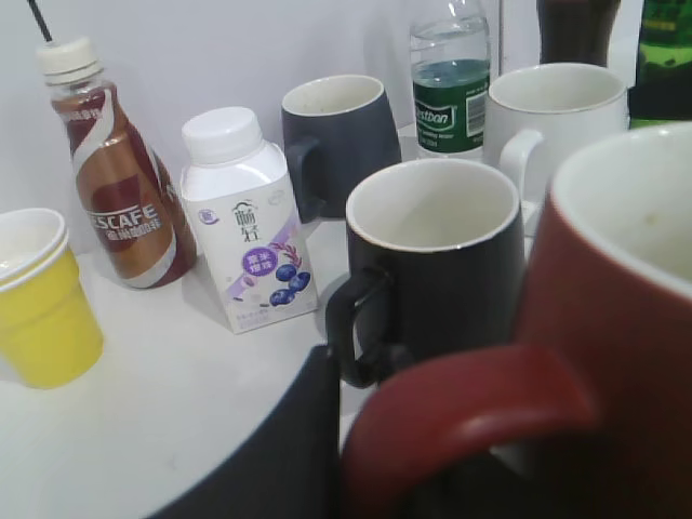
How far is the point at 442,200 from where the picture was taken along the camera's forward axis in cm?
28.6

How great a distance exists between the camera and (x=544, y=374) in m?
0.075

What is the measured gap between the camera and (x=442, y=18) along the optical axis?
1.230 ft

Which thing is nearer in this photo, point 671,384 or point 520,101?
point 671,384

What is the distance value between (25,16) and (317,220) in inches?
9.05

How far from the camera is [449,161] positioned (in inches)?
10.90

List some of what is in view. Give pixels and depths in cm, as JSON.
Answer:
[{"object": "red cup", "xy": [606, 358], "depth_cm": 7.4}]

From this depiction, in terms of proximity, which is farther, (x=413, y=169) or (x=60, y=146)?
(x=60, y=146)

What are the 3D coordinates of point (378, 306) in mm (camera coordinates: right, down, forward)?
(14, 28, 233)

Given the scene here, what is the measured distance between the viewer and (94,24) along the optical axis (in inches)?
14.15

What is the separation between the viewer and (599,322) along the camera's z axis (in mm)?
74

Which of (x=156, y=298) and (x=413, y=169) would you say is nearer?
(x=413, y=169)

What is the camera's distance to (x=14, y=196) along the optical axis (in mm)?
383

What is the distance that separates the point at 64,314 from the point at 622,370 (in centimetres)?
28.8

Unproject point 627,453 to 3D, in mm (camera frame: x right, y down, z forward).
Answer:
(40, 30, 76)

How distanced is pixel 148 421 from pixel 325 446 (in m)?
0.228

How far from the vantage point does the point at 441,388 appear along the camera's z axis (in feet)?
0.241

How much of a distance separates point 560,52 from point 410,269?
29.9cm
